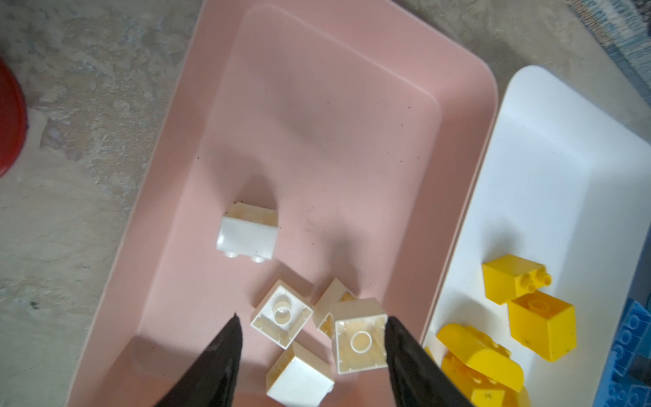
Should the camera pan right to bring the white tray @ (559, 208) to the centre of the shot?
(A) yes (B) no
A
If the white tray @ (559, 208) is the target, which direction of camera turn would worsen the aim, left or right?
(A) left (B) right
A
